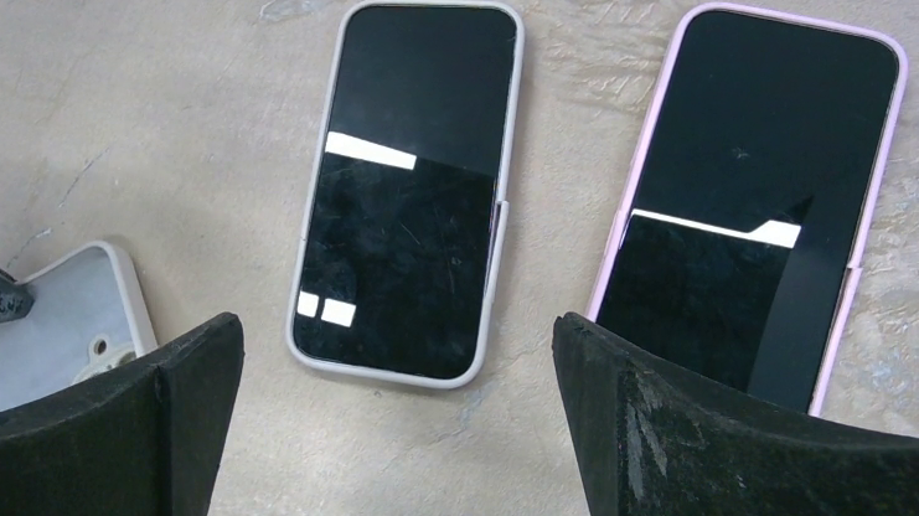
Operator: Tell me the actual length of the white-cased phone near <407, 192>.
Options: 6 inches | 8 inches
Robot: 6 inches
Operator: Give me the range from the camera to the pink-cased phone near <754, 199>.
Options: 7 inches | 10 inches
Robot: 7 inches
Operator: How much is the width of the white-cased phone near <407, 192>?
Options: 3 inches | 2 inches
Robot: 3 inches
